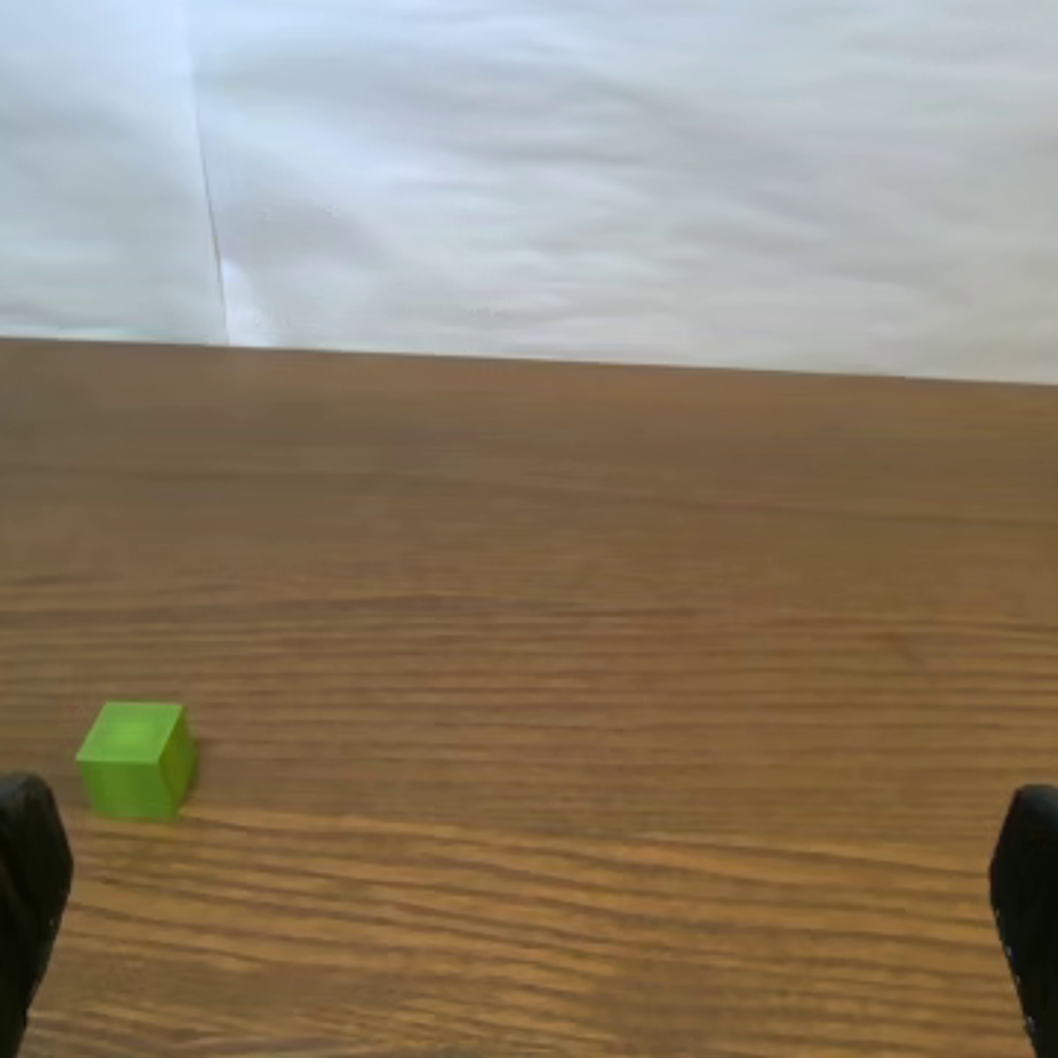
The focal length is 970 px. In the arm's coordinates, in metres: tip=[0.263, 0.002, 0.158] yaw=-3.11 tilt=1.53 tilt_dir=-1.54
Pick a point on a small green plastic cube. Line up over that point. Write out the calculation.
Small green plastic cube: at (139, 750)
Going straight down, the gripper lands: below the picture
Offset right in the picture ≈ -0.120 m
Offset up in the picture ≈ 0.152 m
Picture right, in the arm's axes = (cos(yaw), sin(yaw)) = (cos(-3.11), sin(-3.11)) = (-1.000, -0.032)
Picture up, in the arm's axes = (-sin(yaw), cos(yaw)) = (0.032, -1.000)
Move = offset right * picture right + offset up * picture up = -0.120 * (-1.000, -0.032) + 0.152 * (0.032, -1.000) = (0.125, -0.148) m
New position = tip + move = (0.263, 0.002) + (0.125, -0.148) = (0.388, -0.146) m
Distance to move = sqrt(0.125^2 + (-0.148)^2) = 0.194 m
Already lined up (within 0.02 m)? 0.194 >= 0.02, so no
